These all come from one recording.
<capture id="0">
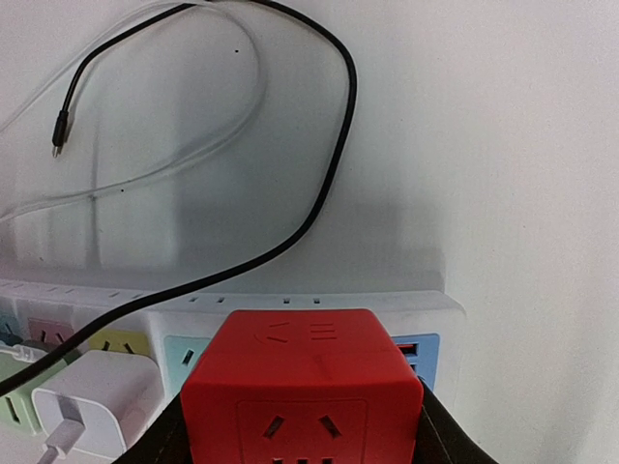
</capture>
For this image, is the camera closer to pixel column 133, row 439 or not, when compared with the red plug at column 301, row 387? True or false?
False.
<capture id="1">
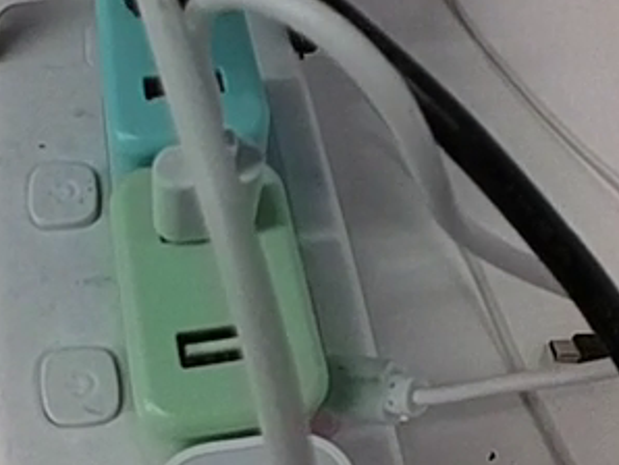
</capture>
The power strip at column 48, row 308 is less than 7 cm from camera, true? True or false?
False.
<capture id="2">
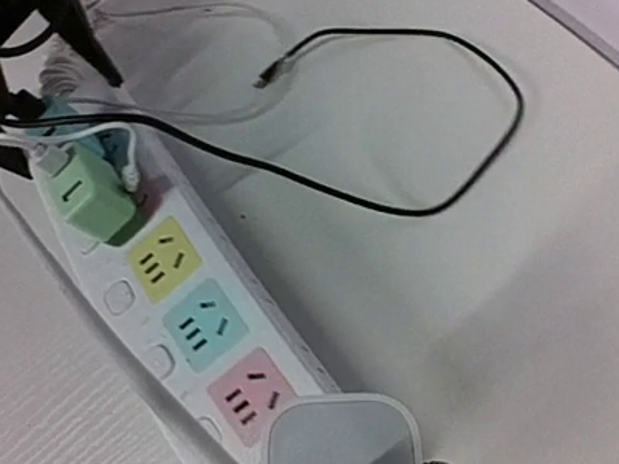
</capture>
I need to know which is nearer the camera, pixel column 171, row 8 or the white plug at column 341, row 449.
The white plug at column 341, row 449.
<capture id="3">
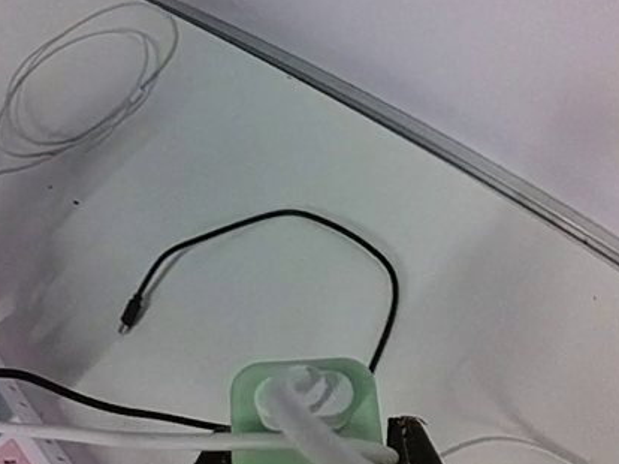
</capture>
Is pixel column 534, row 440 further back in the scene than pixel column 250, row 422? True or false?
True.
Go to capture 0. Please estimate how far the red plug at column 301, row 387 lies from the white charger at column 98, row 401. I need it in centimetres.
About 7.8 cm.
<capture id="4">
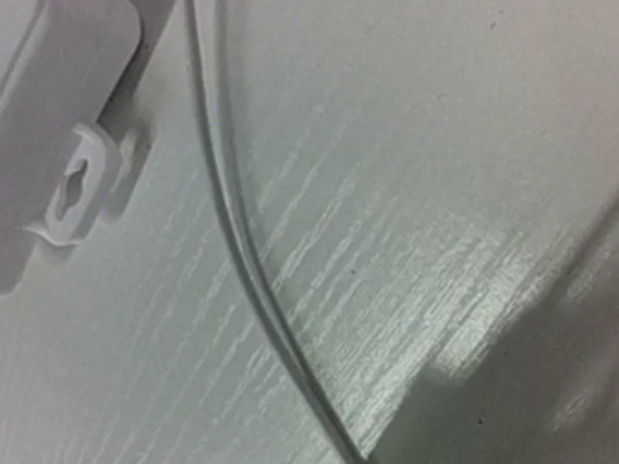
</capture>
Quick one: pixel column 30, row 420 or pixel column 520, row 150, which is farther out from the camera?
Pixel column 30, row 420.
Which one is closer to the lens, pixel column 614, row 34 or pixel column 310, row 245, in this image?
Pixel column 614, row 34.
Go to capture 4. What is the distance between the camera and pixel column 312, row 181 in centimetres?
About 11.3 cm.
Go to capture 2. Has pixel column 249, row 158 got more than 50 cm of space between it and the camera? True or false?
False.
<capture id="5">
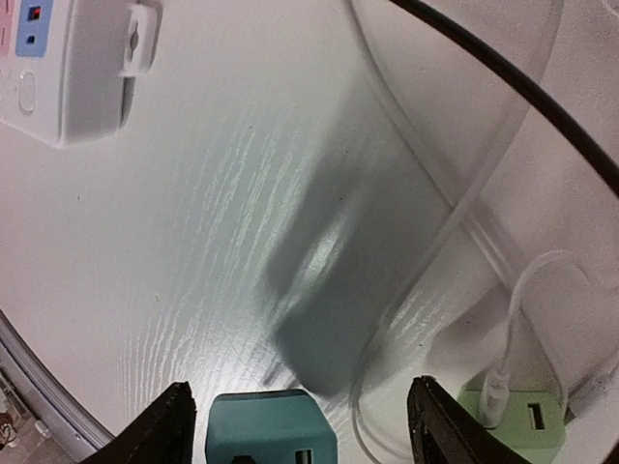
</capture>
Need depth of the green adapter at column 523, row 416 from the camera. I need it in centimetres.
About 8.2 cm.
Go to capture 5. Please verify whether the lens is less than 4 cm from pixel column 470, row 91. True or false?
False.
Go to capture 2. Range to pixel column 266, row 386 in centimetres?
About 22.8 cm.
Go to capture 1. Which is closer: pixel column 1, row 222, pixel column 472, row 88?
Pixel column 1, row 222.
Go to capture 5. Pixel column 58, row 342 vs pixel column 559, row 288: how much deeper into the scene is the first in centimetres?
About 16.5 cm.
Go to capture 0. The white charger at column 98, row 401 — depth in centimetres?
About 9.2 cm.
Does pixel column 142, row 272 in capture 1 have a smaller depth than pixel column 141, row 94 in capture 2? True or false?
True.
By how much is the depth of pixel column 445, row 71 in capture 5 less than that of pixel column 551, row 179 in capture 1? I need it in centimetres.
14.0 cm.
